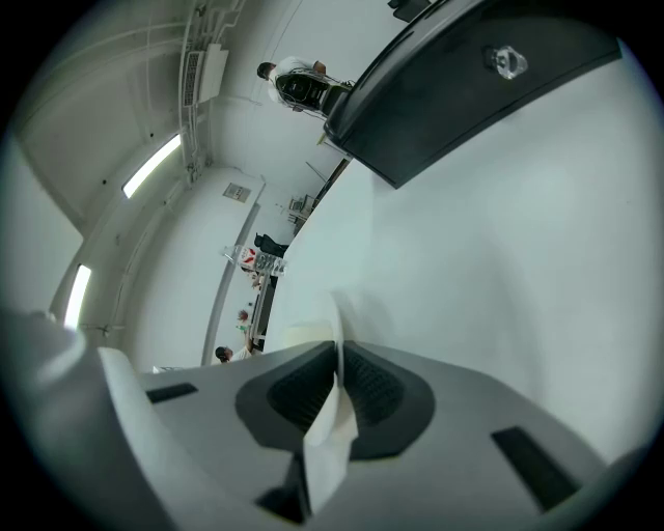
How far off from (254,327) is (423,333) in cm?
213.3

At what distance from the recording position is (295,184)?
11.225ft

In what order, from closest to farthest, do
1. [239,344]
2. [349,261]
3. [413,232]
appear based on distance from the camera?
[413,232], [349,261], [239,344]

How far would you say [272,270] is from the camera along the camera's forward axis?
46.8 centimetres

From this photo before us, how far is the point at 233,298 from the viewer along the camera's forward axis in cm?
238.1

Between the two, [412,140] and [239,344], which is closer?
[412,140]

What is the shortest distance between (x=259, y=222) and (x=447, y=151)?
3490 millimetres

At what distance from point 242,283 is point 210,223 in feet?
4.32

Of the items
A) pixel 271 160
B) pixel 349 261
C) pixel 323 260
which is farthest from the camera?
pixel 271 160

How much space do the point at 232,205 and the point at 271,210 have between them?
2.728ft

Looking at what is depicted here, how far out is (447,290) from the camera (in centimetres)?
6.4

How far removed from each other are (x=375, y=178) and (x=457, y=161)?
9.7cm

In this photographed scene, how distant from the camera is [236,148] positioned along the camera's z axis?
2.52 metres

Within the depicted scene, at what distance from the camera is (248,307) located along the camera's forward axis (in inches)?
97.36

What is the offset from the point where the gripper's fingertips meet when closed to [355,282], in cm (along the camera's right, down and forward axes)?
(2.4, -3.7, 2.9)

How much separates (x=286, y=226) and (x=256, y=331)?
2334mm

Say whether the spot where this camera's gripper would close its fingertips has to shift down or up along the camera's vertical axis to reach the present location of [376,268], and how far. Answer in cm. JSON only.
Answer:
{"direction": "up", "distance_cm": 5.0}

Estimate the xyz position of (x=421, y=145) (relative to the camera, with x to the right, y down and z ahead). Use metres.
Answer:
(0.060, -0.083, 0.086)

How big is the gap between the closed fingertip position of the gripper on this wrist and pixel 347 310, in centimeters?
3.5

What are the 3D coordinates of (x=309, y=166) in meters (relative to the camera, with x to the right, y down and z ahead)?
(-0.552, -2.074, 2.983)

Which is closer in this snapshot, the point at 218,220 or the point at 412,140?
the point at 412,140

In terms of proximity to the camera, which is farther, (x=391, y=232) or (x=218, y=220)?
(x=218, y=220)

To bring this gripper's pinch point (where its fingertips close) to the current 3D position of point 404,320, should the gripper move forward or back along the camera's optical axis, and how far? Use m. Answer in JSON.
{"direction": "back", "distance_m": 0.026}

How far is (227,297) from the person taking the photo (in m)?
2.33

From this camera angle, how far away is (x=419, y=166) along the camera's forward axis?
100mm

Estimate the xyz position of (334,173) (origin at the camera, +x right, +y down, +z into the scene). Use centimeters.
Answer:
(-2.3, -192.0, 304.8)

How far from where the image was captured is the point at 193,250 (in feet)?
7.04
